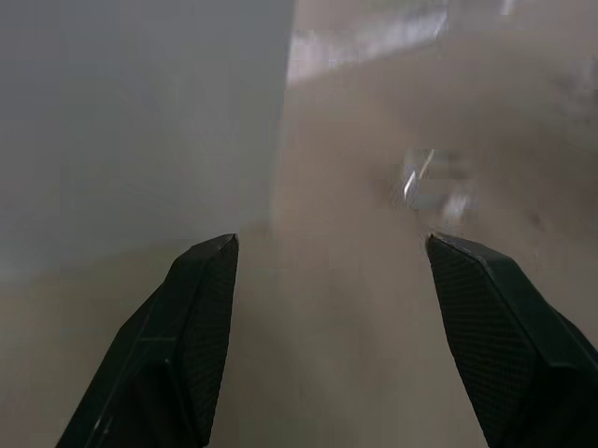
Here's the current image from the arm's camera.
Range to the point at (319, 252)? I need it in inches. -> 7.3
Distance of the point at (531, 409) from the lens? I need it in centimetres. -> 6.0
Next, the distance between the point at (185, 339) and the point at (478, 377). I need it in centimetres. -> 5.8
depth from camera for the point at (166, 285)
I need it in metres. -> 0.069
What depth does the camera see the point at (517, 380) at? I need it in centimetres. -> 6.1
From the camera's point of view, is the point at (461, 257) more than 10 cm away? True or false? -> false
